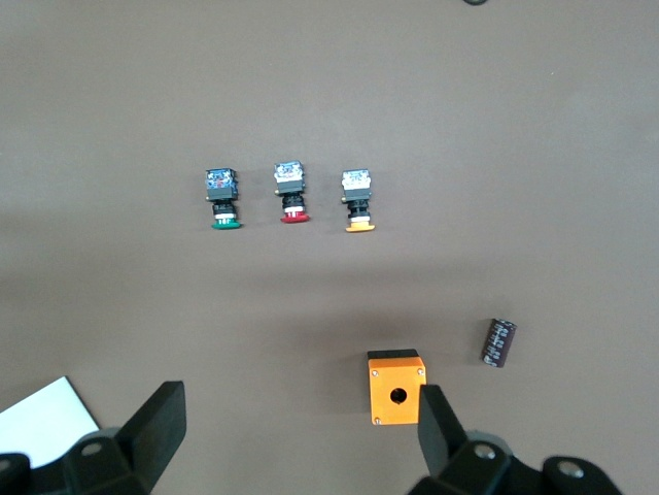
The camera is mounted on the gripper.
I want to know how far the surface at [402, 102] is from the surface at [310, 19]. Use m. Just the number.
0.163
What distance separates the surface at [568, 460] from the camera? Use m. Just the number.
0.100
The surface at [568, 460] to the surface at [393, 165], how far? Use m. Just the number.
0.474
From the camera, how far is the surface at [371, 77]? Use m. Just the number.
0.530
